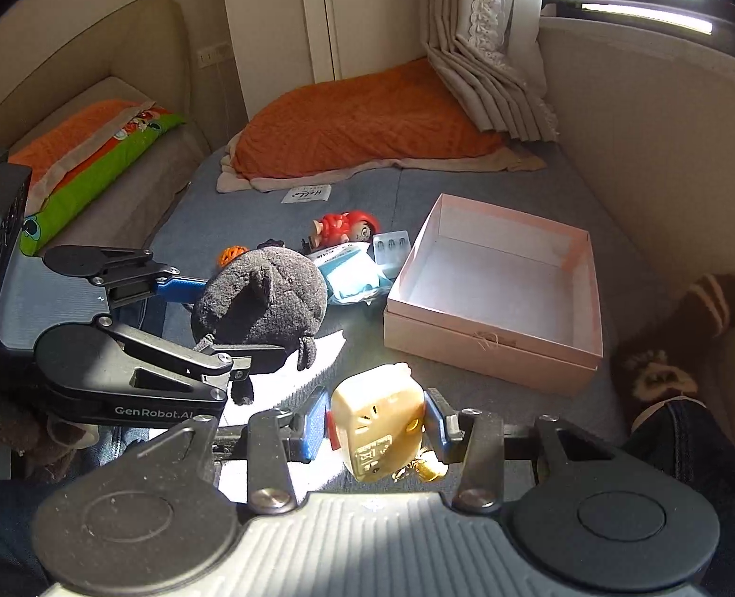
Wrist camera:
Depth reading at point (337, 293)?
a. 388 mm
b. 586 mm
a.
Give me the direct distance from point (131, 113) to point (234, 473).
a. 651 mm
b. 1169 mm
b.
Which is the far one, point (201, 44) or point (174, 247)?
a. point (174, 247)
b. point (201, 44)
b.
